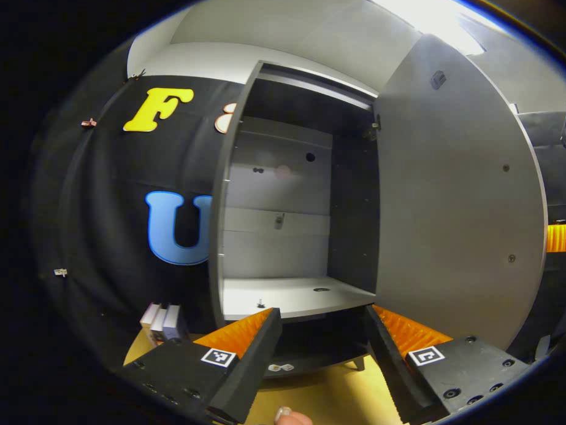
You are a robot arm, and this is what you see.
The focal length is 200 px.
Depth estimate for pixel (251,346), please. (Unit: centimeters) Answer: 8.9 centimeters
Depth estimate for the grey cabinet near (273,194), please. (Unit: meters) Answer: 0.632 meters
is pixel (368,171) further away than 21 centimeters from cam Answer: yep
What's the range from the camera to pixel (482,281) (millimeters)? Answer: 153 millimeters
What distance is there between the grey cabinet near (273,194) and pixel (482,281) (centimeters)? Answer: 59.9 centimeters
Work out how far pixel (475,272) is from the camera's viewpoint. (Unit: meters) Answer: 0.170 meters
